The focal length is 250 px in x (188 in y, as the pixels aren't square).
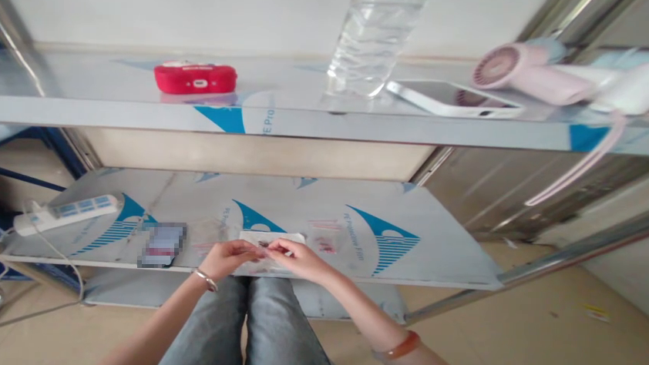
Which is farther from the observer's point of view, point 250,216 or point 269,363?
point 250,216

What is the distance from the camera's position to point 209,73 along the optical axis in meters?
0.254

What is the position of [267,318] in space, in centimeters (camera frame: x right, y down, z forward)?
(-10.2, 34.6, 42.6)

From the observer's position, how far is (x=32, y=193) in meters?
0.757

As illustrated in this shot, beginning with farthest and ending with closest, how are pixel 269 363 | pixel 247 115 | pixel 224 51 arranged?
1. pixel 224 51
2. pixel 269 363
3. pixel 247 115

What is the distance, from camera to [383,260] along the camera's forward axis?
0.624 meters

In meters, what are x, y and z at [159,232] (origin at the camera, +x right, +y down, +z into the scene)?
(-0.414, 0.166, 0.529)

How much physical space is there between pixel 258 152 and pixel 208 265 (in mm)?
585

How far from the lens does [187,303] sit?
0.264 meters

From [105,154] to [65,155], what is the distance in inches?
4.99

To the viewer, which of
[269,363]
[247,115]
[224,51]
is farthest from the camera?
[224,51]

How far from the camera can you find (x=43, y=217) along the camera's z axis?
41.5cm

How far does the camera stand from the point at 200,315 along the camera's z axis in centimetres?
37.5

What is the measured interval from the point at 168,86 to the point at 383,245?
0.631 metres

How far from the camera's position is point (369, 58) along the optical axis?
1.038 feet

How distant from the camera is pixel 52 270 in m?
0.557

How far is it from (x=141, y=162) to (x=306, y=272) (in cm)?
78.4

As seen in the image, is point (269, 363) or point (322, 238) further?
point (322, 238)

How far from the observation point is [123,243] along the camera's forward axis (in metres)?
0.468

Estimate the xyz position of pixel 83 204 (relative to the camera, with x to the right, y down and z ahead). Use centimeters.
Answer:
(-63.9, 6.7, 50.8)

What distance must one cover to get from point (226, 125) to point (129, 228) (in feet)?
1.753

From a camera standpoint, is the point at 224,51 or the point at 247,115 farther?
the point at 224,51

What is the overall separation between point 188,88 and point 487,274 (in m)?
0.763
